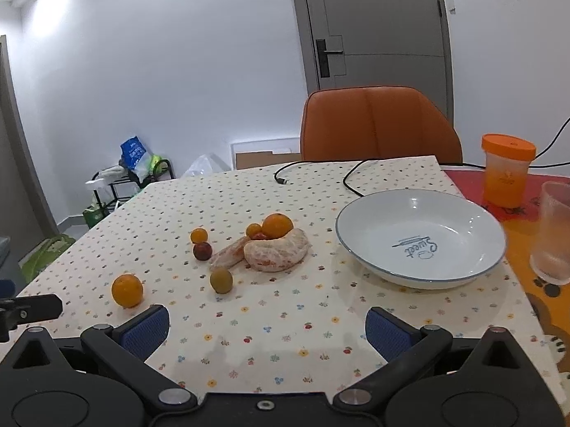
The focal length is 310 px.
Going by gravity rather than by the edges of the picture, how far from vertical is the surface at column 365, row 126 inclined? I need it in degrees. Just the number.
19
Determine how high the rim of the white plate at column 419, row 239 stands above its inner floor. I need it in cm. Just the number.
3.3
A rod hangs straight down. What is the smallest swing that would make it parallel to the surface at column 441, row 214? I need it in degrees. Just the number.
50
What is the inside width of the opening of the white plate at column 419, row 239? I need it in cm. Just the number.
19.4
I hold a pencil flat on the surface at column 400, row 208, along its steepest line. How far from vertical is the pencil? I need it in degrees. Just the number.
50
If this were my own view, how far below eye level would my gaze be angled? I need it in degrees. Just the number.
26
